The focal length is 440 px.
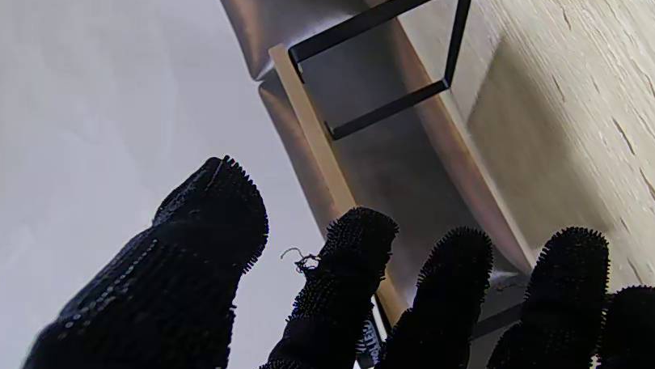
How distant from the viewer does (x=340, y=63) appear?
623 mm

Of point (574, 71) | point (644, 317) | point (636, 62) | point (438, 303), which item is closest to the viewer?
point (644, 317)

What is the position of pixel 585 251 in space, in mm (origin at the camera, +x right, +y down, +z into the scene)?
(65, 17, 106)

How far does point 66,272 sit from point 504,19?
0.591 metres

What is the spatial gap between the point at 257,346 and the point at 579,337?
0.518 m

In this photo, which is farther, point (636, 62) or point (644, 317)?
point (636, 62)

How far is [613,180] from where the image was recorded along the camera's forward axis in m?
0.257

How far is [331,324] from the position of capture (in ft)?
0.375

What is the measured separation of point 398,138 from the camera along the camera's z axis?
1.947 ft

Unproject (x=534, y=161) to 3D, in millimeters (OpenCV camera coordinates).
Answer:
(177, -19, 365)

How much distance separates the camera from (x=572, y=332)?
9.6 centimetres

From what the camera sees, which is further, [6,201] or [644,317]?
[6,201]

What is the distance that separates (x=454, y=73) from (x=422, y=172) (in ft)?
0.473

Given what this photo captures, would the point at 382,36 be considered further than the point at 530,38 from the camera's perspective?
Yes

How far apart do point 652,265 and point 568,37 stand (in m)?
0.145

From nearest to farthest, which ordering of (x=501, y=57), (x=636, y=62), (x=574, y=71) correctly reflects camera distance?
(x=636, y=62), (x=574, y=71), (x=501, y=57)

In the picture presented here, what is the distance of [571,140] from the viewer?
0.941 feet

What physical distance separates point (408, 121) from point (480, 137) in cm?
12.6

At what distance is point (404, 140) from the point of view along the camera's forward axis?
592 mm

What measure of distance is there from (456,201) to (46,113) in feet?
1.886

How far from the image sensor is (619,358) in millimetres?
93

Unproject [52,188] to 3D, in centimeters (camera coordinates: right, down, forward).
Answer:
(-36.9, 0.7, 62.2)

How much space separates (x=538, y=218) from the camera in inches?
16.24
